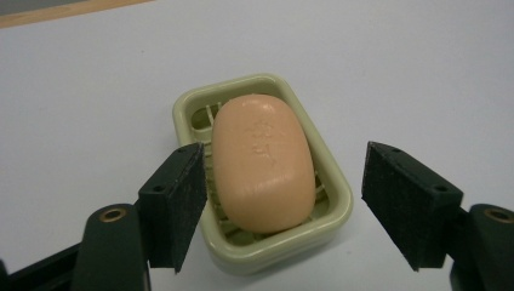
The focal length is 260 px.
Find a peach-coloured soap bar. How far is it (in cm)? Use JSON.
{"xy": [263, 169], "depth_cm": 13.8}
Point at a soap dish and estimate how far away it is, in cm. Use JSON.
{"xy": [245, 251], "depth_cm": 12.9}
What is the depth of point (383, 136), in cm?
20.7
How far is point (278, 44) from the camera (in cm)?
26.6
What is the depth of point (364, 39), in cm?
27.3
